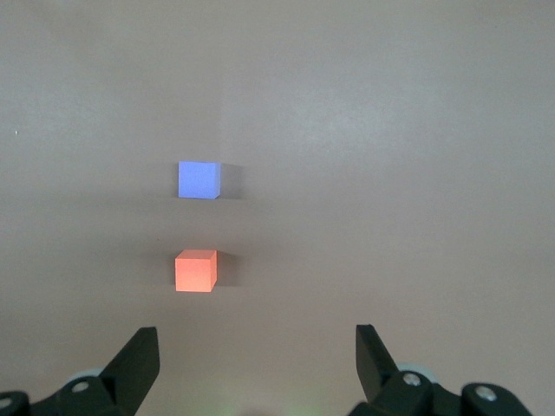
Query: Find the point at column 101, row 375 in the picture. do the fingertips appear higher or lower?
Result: higher
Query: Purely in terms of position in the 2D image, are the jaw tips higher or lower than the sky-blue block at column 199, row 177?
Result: lower
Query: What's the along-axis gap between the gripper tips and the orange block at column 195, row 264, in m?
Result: 0.413 meters
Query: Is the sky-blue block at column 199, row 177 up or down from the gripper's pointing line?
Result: up
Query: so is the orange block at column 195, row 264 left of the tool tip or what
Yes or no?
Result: yes
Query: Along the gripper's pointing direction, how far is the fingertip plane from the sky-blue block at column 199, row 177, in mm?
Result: 408 millimeters
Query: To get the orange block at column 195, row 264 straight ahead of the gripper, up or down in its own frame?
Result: down
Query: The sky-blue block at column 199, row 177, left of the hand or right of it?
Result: left
